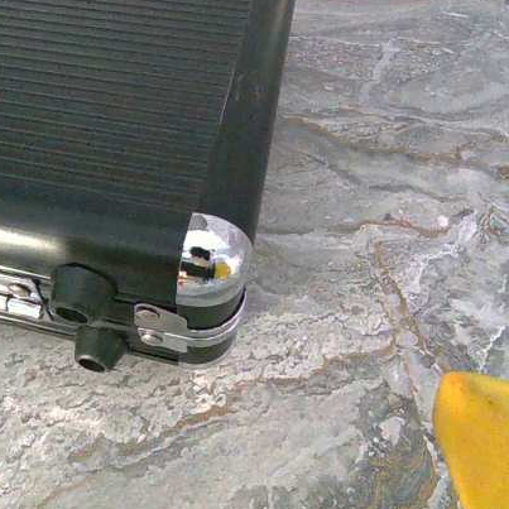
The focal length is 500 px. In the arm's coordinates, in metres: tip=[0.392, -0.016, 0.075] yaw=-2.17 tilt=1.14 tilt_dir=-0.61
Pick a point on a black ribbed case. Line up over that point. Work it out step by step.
Black ribbed case: at (24, 76)
Going straight down, the gripper lands at: (192, 472)
Offset right in the picture ≈ -0.044 m
Offset up in the picture ≈ 0.085 m
Picture right, in the arm's axes = (cos(yaw), sin(yaw)) = (cos(-2.17), sin(-2.17)) = (-0.564, -0.826)
Picture up, in the arm's axes = (-sin(yaw), cos(yaw)) = (0.826, -0.564)
Move = offset right × picture right + offset up × picture up = -0.044 × (-0.564, -0.826) + 0.085 × (0.826, -0.564) = (0.095, -0.012) m
New position = tip + move = (0.392, -0.016) + (0.095, -0.012) = (0.487, -0.028) m
Distance to move = √(0.095² + (-0.012)²) = 0.096 m
Lined up before the move (within 0.02 m)? 0.096 ≥ 0.02, so no
